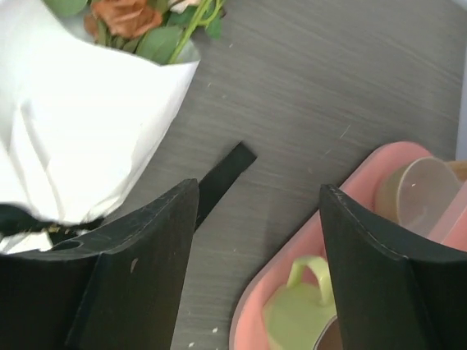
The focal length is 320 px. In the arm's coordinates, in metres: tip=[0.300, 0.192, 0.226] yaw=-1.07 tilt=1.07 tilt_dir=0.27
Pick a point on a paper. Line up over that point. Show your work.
Paper: at (87, 111)
Where the gripper would land: (181, 195)
Gap right in the image ≈ -0.088 m
Gap up in the image ≈ 0.064 m
Image right, in the arm's axes = (cos(yaw), sin(yaw)) = (cos(-1.07), sin(-1.07)) = (0.480, -0.877)
Image up, in the arm's axes = (-sin(yaw), cos(yaw)) = (0.877, 0.480)
Move = gap right × image right + gap up × image up = -0.088 × (0.480, -0.877) + 0.064 × (0.877, 0.480) = (0.014, 0.108) m
New position = tip + move = (0.300, 0.192) + (0.014, 0.108) = (0.314, 0.300) m
Distance to move = √(0.014² + 0.108²) = 0.109 m
Lined up before the move (within 0.02 m)? 0.109 ≥ 0.02, so no
